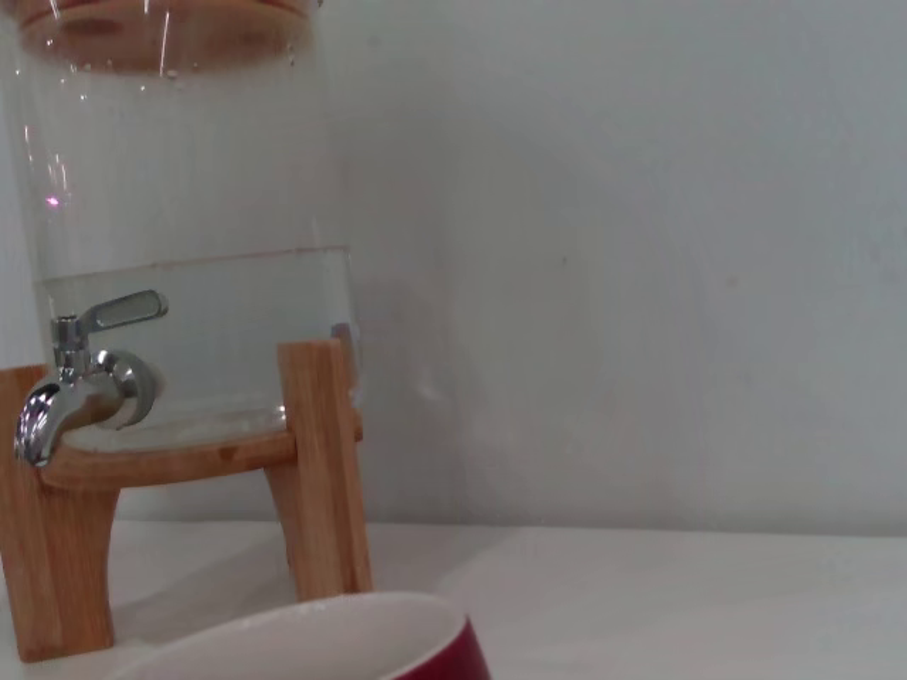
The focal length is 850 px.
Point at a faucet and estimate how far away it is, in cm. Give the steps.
Pixel: (78, 374)
Opposite edges: (56, 365), (155, 399)
Apparent span = √((155 - 56)² + (399 - 365)²) = 105 px
Actual span ≈ 4.2 cm
Depth = focal length · actual span / apparent span = 850 · 4.2 / 105 = 34.0 cm
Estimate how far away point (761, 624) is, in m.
0.367
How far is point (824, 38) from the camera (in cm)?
44.4
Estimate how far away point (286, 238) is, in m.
0.391
